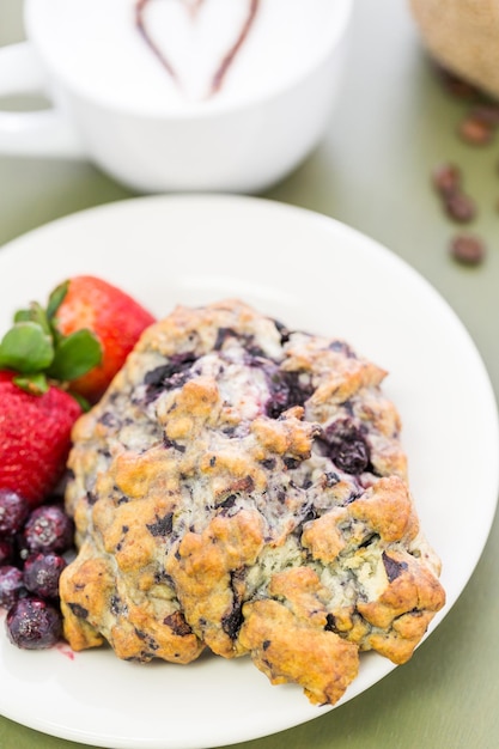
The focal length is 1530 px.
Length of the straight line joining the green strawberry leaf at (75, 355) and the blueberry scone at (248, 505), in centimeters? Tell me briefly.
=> About 6.9 cm, straight-line.
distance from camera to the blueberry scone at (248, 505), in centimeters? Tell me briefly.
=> The camera is 33.3 cm from the blueberry scone at (248, 505).
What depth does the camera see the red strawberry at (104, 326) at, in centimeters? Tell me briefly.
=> Around 38.7 cm.
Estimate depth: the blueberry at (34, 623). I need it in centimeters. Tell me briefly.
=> The depth is 34.2 cm.
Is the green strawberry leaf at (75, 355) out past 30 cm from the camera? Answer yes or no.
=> yes
